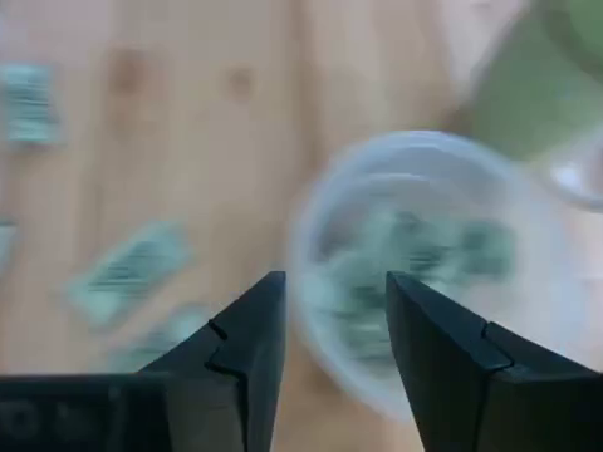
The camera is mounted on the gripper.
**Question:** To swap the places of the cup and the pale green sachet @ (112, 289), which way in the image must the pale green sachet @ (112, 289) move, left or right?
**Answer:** Right

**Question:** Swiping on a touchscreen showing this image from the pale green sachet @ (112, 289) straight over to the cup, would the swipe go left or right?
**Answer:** Right

